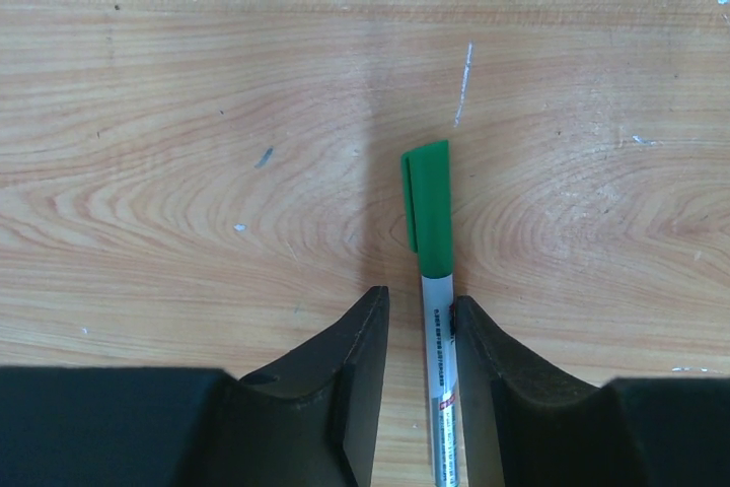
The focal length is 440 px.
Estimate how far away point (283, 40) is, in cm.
12.2
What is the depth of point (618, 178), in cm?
13.3
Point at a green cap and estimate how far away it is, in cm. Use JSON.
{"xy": [425, 164], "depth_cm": 12.8}
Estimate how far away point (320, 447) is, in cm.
5.8
